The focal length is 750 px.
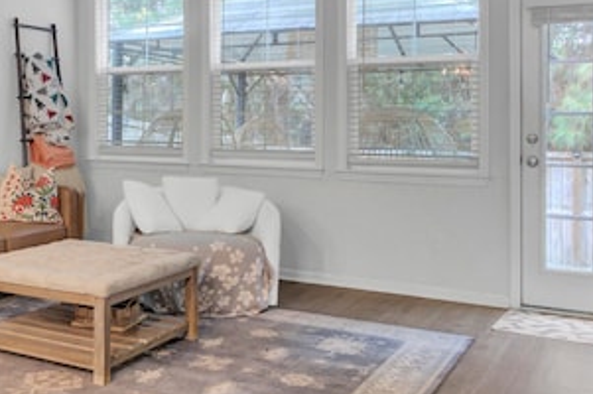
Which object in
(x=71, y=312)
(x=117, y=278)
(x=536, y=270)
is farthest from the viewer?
(x=536, y=270)

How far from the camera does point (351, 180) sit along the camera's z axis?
5.32m

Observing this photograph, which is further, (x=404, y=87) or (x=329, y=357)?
(x=404, y=87)

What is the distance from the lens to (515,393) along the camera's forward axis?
3.47m

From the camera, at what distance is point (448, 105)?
16.6ft

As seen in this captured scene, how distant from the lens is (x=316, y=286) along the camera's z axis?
5.34m

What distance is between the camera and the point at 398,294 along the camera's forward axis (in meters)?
5.21

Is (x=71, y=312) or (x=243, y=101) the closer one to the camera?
(x=71, y=312)

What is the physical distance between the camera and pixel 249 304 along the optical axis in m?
4.44

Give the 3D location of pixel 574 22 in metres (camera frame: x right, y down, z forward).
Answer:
(1.61, -1.04, 4.69)

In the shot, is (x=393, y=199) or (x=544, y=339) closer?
(x=544, y=339)

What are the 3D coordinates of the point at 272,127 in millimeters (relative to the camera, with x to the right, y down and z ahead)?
(-182, -519, 5585)

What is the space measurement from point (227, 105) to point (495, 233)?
6.92 feet

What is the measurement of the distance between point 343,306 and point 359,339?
73 centimetres

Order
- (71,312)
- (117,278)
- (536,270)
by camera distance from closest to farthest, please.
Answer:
(117,278) → (71,312) → (536,270)

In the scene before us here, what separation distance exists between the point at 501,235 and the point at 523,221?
6.1 inches

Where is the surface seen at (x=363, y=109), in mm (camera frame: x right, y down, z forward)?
(445, -607, 5282)

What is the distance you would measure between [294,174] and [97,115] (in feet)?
6.18

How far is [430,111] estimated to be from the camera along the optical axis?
16.8ft

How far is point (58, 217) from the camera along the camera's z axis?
193 inches

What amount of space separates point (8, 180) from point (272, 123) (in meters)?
1.95

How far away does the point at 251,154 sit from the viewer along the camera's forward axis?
5.66 m

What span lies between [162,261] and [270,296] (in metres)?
1.17
